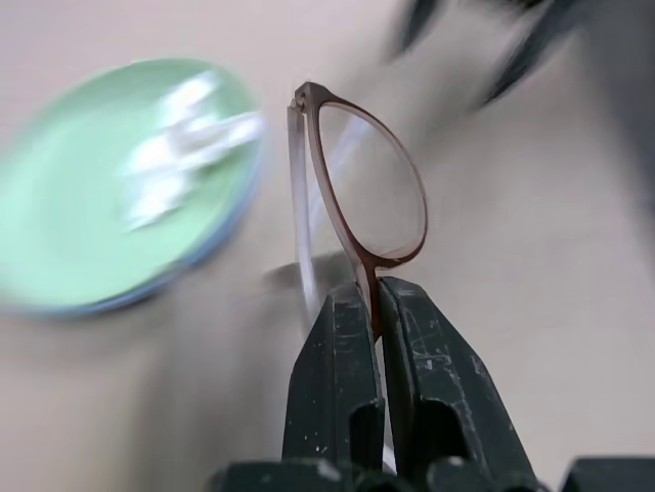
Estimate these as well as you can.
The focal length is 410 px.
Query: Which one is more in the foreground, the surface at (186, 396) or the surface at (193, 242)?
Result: The surface at (186, 396)
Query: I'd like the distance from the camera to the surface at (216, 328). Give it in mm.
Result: Roughly 203 millimetres
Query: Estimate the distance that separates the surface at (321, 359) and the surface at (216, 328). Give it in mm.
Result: Roughly 145 millimetres
